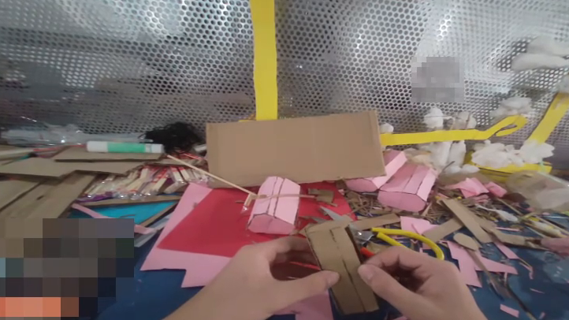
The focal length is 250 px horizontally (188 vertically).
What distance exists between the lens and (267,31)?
41.8 cm

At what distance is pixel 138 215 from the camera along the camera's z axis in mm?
391

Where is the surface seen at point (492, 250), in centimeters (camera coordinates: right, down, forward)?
(32.1, 18.5, 32.2)

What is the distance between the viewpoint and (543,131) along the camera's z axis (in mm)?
472

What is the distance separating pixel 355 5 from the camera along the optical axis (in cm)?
43.3

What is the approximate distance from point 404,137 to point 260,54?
1.135 feet

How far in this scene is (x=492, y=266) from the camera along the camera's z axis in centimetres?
28.9

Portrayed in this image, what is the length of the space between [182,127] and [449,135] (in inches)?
23.19

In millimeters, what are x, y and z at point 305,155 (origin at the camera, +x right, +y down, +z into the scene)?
(40, -10, 457)

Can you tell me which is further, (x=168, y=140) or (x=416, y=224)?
(x=168, y=140)

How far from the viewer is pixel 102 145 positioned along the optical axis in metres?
0.53

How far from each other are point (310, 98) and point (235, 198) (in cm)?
30.3

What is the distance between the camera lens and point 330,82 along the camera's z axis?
50.8 cm

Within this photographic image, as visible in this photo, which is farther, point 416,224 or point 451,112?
point 451,112

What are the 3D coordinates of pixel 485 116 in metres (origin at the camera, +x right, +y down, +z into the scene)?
(0.448, -0.131, 0.503)

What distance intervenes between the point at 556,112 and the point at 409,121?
308 millimetres

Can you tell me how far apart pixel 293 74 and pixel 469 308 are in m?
0.52

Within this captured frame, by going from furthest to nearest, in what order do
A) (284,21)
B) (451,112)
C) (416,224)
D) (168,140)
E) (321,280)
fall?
1. (168,140)
2. (451,112)
3. (284,21)
4. (416,224)
5. (321,280)

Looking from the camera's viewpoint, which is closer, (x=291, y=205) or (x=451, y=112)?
(x=291, y=205)

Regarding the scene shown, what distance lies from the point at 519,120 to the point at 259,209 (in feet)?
1.99

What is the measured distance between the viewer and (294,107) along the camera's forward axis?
0.54 meters

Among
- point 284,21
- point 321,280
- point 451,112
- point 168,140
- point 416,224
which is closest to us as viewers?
point 321,280

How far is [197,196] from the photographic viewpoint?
43.3 centimetres
